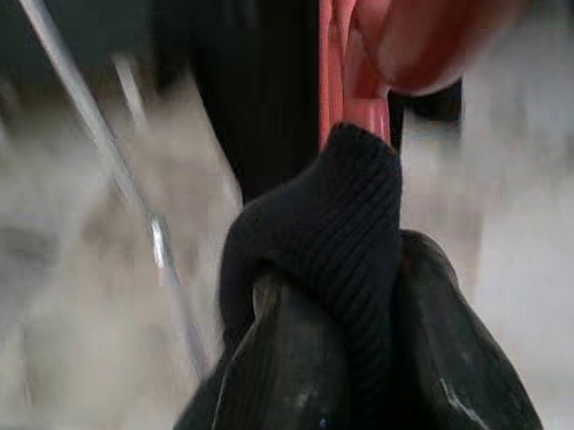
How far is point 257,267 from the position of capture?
0.079 meters

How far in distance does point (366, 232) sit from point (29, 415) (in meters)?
0.989

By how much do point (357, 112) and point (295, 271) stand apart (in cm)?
4.9

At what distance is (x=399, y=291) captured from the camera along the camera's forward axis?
67 mm

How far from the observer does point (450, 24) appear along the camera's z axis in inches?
3.57

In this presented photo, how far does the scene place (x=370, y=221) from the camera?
68mm

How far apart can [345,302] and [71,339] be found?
101.5cm

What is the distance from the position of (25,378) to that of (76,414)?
13.3 centimetres

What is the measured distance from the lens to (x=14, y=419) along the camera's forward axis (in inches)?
33.56

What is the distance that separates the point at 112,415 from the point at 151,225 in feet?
1.318

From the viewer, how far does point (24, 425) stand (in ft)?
2.769

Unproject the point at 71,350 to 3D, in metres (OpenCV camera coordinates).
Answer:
(-0.423, 0.268, 0.931)

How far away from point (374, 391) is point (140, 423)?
0.891m

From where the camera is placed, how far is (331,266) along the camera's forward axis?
6.5 centimetres

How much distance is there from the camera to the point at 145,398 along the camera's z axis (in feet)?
2.820

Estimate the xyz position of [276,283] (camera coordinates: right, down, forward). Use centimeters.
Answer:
(-0.2, 1.1, 7.0)

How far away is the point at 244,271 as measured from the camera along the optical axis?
8.3 centimetres

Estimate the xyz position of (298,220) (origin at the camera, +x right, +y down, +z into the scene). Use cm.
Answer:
(0.2, 0.1, 7.1)
